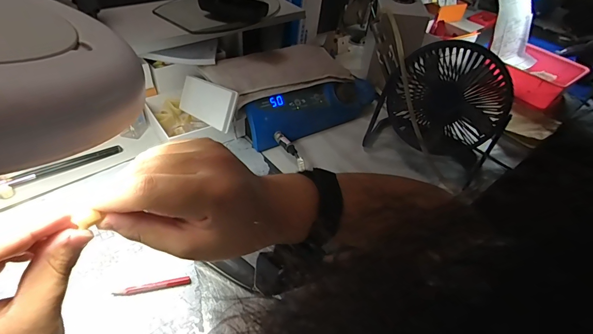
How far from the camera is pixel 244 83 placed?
51.4cm

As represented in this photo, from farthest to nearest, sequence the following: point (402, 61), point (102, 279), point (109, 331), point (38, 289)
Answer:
point (402, 61), point (102, 279), point (109, 331), point (38, 289)

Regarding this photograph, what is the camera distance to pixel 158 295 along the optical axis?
351mm

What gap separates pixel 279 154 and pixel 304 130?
0.068 metres

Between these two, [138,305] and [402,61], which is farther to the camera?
[402,61]

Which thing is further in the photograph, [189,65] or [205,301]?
[189,65]

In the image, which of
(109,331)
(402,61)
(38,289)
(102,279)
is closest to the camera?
(38,289)

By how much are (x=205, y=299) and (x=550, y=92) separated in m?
0.809

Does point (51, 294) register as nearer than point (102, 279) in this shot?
Yes

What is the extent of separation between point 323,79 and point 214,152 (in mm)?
402

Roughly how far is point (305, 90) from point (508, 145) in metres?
0.401

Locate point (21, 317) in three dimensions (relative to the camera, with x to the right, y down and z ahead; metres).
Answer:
(-0.141, 0.077, 0.168)

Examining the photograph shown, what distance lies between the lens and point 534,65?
2.813 feet

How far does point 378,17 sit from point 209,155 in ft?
1.576

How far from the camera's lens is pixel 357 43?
890 millimetres

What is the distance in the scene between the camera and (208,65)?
0.553 metres

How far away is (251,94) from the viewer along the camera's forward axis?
50.8 cm

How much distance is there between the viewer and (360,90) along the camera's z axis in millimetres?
635

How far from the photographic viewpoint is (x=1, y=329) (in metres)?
0.161

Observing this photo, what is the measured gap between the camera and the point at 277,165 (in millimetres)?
519

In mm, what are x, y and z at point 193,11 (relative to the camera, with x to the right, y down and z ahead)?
(-174, -263, 556)

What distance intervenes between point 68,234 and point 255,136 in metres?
0.344

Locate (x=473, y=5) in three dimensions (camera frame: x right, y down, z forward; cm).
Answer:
(67.0, -61.0, 124.0)
